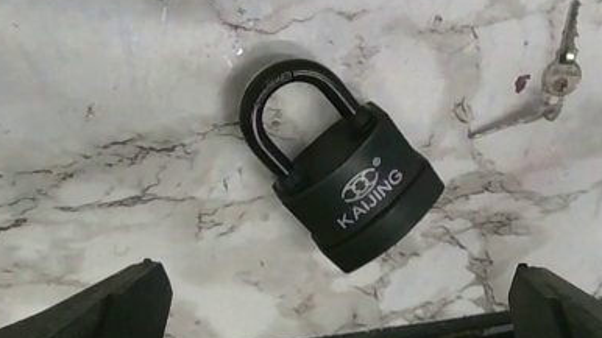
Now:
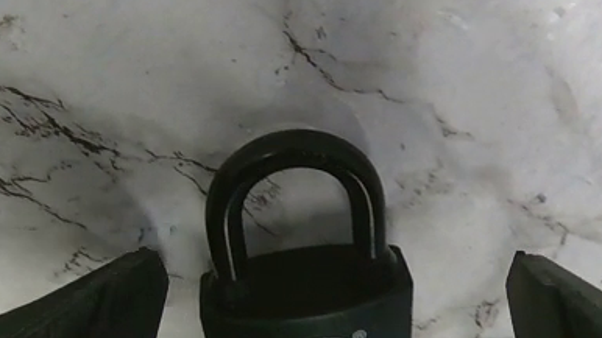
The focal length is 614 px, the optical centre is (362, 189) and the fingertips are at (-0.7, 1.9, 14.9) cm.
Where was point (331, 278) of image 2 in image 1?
[341, 140]
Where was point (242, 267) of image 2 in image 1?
[289, 165]
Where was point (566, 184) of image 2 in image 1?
out of view
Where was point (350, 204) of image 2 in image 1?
[321, 92]
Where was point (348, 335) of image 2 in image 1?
[370, 165]
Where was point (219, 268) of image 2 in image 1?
[276, 172]
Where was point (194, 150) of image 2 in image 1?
[221, 117]
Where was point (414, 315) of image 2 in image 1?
[408, 135]
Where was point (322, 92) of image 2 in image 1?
[265, 41]
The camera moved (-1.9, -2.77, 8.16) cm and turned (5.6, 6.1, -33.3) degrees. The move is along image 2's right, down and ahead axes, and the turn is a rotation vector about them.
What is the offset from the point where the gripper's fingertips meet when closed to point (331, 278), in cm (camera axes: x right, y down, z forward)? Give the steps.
Same point in image 1: (341, 140)
Lens distortion: small
Corrected for the turn = (341, 140) rotated by (-5.6, -6.1, 33.3) degrees = (292, 175)
Shift in y = 175 - 278 = -103 px
Pixels from centre = 175 - 189 = -14 px
Depth = (focal length × move down - pixels from centre × move ahead) / shift = (614 × (-2.77) - (-14) × 8.16) / (-103) = (-1700.78 - (-114.24)) / (-103) = -1586.54 / (-103) = 15.4 cm
Right of the camera = (x - centre x) × depth / focal length = (331 - 362) × 15.4 / 614 = -0.8 cm
Down from the camera = (y - centre y) × depth / focal length = (278 - 189) × 15.4 / 614 = 2.2 cm
From the fingertips = (right, down, depth) - fingertips = (-0.8, 2.2, 15.4) - (-0.7, 1.9, 14.9) = (-0.1, 0.3, 0.5) cm
Between the fingers? yes
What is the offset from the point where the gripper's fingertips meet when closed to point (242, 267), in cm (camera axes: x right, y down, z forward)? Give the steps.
Same point in image 1: (289, 165)
Lens distortion: small
Corrected for the turn = (289, 165) rotated by (-5.6, -6.1, 33.3) degrees = (234, 166)
Shift in y = 166 - 267 = -101 px
Pixels from centre = 166 - 189 = -23 px
Depth = (focal length × move down - pixels from centre × move ahead) / shift = (614 × (-2.77) - (-23) × 8.16) / (-101) = (-1700.78 - (-187.68)) / (-101) = -1513.1 / (-101) = 15.0 cm
Right of the camera = (x - centre x) × depth / focal length = (242 - 362) × 15.0 / 614 = -2.9 cm
Down from the camera = (y - centre y) × depth / focal length = (267 - 189) × 15.0 / 614 = 1.9 cm
From the fingertips = (right, down, depth) - fingertips = (-2.9, 1.9, 15.0) - (-0.7, 1.9, 14.9) = (-2.2, 0.0, 0.1) cm
Between the fingers? maybe
